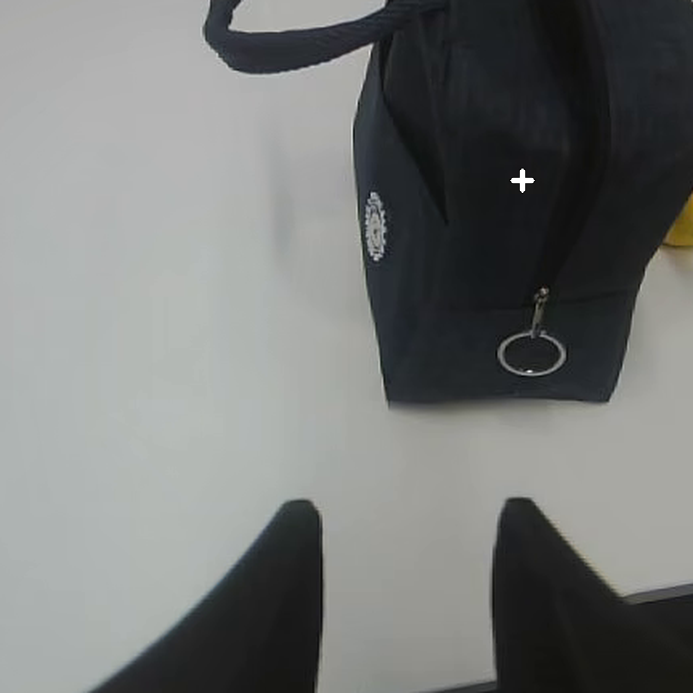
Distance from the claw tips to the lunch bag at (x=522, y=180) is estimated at 0.211 m.
